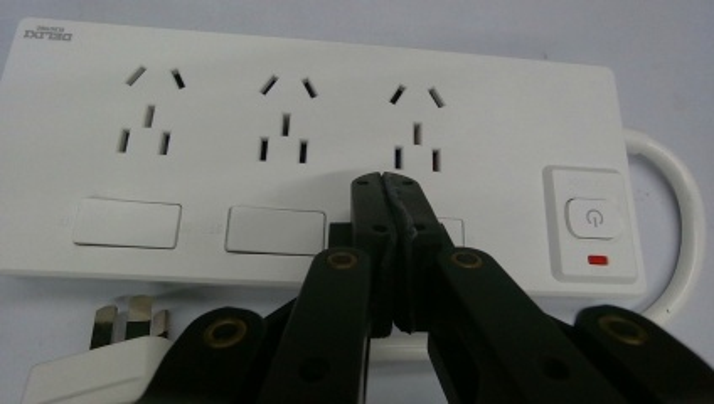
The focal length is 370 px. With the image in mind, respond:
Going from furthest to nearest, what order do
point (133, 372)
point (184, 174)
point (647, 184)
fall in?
point (647, 184), point (184, 174), point (133, 372)

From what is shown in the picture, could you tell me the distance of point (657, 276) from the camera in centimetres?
14.3

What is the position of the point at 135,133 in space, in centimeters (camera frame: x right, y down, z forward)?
(-7.0, -2.2, 11.5)

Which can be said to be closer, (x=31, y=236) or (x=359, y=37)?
(x=31, y=236)

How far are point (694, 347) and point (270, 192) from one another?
0.543 ft

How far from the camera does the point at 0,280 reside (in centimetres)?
12.4

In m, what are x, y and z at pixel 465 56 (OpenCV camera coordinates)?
(0.039, -0.053, 0.132)

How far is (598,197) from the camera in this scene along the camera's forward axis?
121 mm

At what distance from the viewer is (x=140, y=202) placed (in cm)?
11.0

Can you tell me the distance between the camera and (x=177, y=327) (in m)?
0.13

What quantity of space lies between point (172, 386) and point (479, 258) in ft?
0.19

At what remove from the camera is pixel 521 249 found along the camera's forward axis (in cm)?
11.6

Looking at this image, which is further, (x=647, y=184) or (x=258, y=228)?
(x=647, y=184)

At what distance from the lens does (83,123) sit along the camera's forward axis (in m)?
0.12

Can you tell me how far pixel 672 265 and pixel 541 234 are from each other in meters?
0.07

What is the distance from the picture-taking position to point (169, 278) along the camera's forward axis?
0.11m

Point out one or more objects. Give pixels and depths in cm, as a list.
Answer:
- power strip [253, 108]: 12.1 cm
- main button [593, 219]: 11.8 cm

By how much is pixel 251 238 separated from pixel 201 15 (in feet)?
0.35
